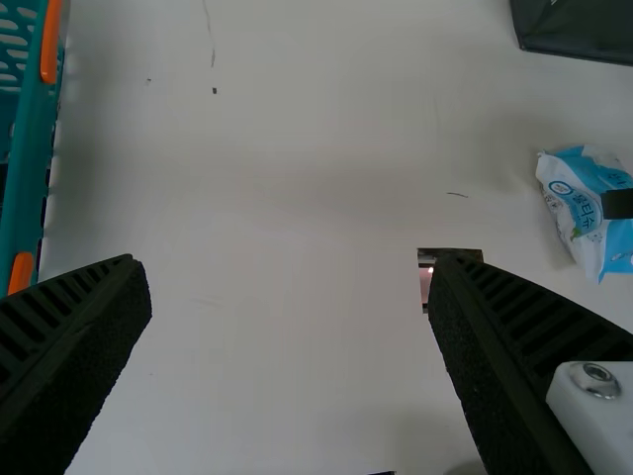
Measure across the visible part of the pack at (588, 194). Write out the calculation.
Actual span ≈ 13.5 cm
Edges: (576, 145), (607, 273)
Span in the image = √((607 − 576)² + (273 − 145)²) = 132 px
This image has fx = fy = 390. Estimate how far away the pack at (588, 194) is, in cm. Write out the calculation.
Distance = focal length × actual span ÷ span in the image = 390 × 13.5 ÷ 132 = 39.9 cm
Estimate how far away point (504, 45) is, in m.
0.458
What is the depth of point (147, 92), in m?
0.345
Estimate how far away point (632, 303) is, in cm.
40.2
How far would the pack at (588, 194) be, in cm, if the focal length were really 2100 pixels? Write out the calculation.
Distance = focal length × actual span ÷ span in the image = 2100 × 13.5 ÷ 132 = 214.8 cm
